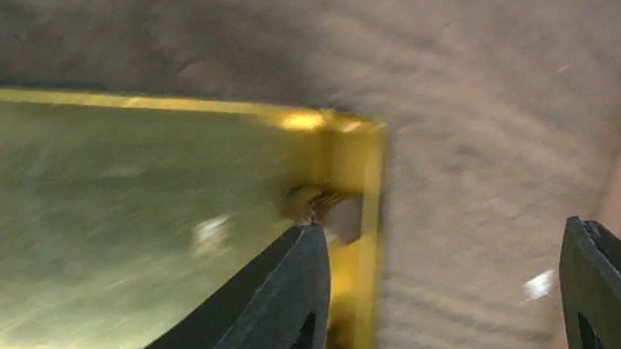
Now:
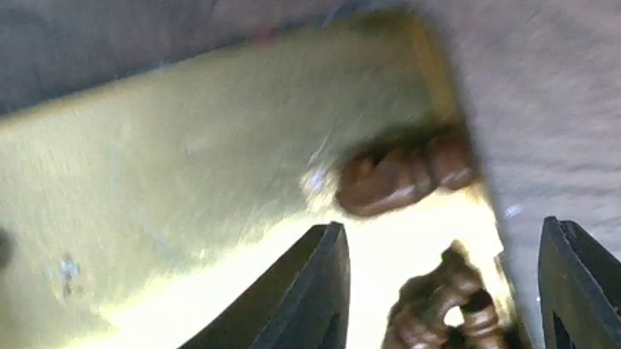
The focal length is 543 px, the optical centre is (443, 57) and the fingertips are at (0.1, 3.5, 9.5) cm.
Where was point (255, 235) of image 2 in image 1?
[138, 264]
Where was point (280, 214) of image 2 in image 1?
[168, 251]
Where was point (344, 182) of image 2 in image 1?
[236, 235]
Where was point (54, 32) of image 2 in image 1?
[42, 37]
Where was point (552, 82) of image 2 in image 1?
[395, 205]
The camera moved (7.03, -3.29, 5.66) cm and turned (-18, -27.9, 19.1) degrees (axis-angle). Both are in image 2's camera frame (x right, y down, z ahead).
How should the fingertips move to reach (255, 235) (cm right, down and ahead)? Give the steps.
In image 1: (138, 264)
Lens distortion: small
With the camera's turn undone = (138, 264) rotated by (18, 27.9, -19.1) degrees = (479, 105)
Parallax in x = 479 − 255 = 224 px
Pixels from centre = 479 − 443 = 36 px
Depth = (focal length × move right − pixels from centre × move ahead) ÷ parallax = (543 × 7.03 − 36 × 5.66) ÷ 224 = (3817.29 − 203.76) ÷ 224 = 3613.53 ÷ 224 = 16.1 cm
Right of the camera = (x − centre x) × depth ÷ focal length = (255 − 443) × 16.1 ÷ 543 = -5.6 cm
Down from the camera = (y − centre y) × depth ÷ focal length = (235 − 57) × 16.1 ÷ 543 = 5.3 cm
From the fingertips = (right, down, depth) − fingertips = (-5.6, 5.3, 16.1) − (0.1, 3.5, 9.5) = (-5.7, 1.8, 6.6) cm
Is that point where the fingertips would close? no
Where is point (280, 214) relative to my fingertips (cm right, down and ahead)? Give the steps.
In image 1: (168, 251)
Lens distortion: small
With the camera's turn undone = (168, 251) rotated by (18, 27.9, -19.1) degrees = (497, 90)
Parallax in x = 497 − 280 = 217 px
Pixels from centre = 497 − 443 = 54 px
Depth = (focal length × move right − pixels from centre × move ahead) ÷ parallax = (543 × 7.03 − 54 × 5.66) ÷ 217 = (3817.29 − 305.64) ÷ 217 = 3511.65 ÷ 217 = 16.2 cm
Right of the camera = (x − centre x) × depth ÷ focal length = (280 − 443) × 16.2 ÷ 543 = -4.9 cm
Down from the camera = (y − centre y) × depth ÷ focal length = (214 − 57) × 16.2 ÷ 543 = 4.7 cm
From the fingertips = (right, down, depth) − fingertips = (-4.9, 4.7, 16.2) − (0.1, 3.5, 9.5) = (-5.0, 1.2, 6.7) cm
Is that point where the fingertips would close? no
